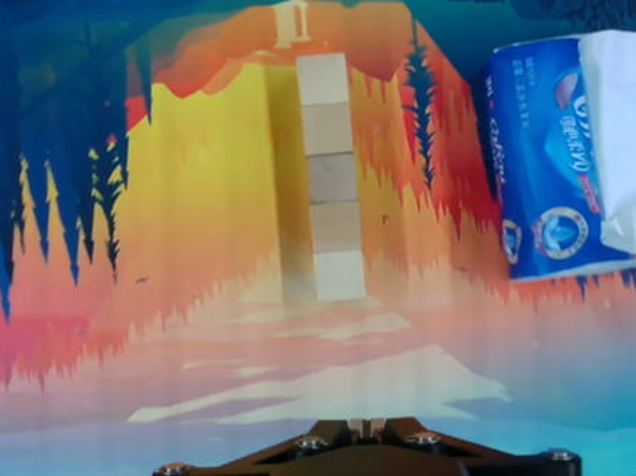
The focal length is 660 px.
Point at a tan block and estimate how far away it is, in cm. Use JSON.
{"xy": [326, 119], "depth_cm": 39.8}
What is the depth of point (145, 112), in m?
0.419
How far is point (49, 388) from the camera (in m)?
0.415
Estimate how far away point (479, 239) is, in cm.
43.1
